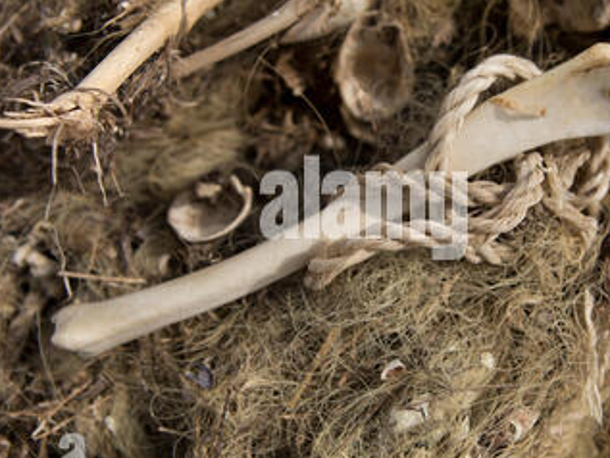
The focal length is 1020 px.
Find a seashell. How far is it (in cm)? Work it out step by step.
Location: (374, 70)
Opposite edges: (374, 120), (376, 16)
Span in the image = √((376 - 374)² + (120 - 16)²) = 104 px
Real span ≈ 3.5 cm
Distance from the camera = focal length · real span / span in the image = 1020 · 3.5 / 104 = 34.3 cm
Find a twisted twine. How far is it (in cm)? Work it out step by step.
Location: (482, 193)
Opposite edges: (308, 266), (609, 139)
Span in the image = √((609 - 308)² + (266 - 139)²) = 327 px
Real span ≈ 9.5 cm
Distance from the camera = focal length · real span / span in the image = 1020 · 9.5 / 327 = 29.6 cm
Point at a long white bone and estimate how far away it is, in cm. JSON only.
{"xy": [480, 143], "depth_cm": 30.1}
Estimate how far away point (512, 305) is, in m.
0.305
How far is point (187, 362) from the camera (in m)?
0.322
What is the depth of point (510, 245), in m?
0.307
